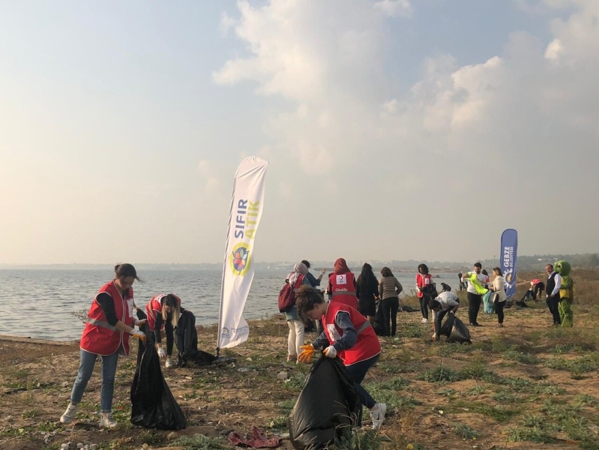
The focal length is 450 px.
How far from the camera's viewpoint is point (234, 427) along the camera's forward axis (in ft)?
16.6

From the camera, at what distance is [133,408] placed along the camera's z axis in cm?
501

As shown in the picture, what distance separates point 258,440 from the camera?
4.48 metres

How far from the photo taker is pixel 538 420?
4762 mm

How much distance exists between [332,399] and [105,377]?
8.64 feet

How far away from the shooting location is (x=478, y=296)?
1285 centimetres

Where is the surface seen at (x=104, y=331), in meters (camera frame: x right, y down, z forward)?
(-2.12, 1.16, 4.91)

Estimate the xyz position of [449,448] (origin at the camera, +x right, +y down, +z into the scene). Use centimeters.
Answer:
(141, 208, 423)

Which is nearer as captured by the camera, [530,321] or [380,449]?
[380,449]

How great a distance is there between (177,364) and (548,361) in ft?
22.3

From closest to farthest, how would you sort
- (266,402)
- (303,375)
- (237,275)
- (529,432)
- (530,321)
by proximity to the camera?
(529,432)
(266,402)
(303,375)
(237,275)
(530,321)

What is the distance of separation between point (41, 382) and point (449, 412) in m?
6.44

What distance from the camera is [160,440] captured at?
4609mm

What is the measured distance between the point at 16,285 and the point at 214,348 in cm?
6083

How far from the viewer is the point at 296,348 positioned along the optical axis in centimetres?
854

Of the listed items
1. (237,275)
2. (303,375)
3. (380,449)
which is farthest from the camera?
(237,275)

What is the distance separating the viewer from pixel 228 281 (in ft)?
28.4

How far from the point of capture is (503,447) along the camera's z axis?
4168 millimetres

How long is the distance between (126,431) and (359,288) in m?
6.67

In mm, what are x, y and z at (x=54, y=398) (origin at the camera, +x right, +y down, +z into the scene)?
(-3510, 2479, 6465)

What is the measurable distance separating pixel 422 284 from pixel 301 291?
33.2 feet

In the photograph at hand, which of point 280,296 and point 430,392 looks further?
point 280,296

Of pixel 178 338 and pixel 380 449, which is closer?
pixel 380 449
